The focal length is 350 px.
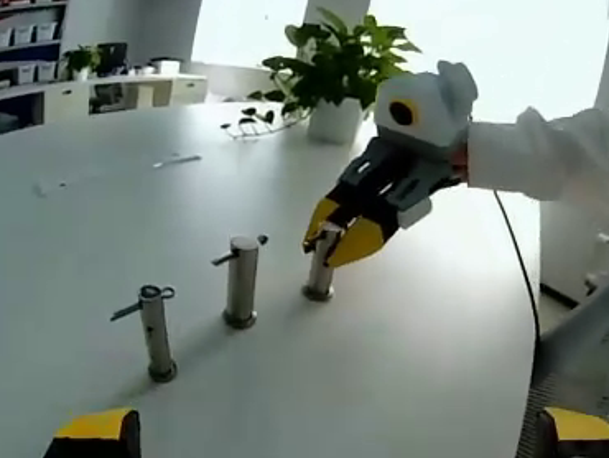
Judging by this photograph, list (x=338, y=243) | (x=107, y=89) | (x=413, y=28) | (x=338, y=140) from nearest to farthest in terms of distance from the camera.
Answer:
1. (x=338, y=243)
2. (x=338, y=140)
3. (x=413, y=28)
4. (x=107, y=89)

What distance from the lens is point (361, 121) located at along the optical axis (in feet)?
2.85

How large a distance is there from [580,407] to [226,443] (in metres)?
0.27

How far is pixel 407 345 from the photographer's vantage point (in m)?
0.26

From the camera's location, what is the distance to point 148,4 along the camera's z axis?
4.08 meters

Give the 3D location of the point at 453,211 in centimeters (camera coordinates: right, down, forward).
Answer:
(26.4, -3.5, 58.4)

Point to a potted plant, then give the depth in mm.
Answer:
[343, 66], 803 mm

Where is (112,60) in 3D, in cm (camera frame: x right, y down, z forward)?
(-199.2, -177.8, 291.4)

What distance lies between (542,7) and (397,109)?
2.48 m

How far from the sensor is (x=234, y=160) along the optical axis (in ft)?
2.01

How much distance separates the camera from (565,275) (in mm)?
1902

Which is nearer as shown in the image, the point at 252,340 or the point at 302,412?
the point at 302,412

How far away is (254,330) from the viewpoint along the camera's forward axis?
0.804 ft

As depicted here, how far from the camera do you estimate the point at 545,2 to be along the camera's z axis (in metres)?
1.58

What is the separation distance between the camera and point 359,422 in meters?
0.18

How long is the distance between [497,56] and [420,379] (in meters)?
2.48

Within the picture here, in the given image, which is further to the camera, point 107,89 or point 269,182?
point 107,89

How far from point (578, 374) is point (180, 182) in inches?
20.87
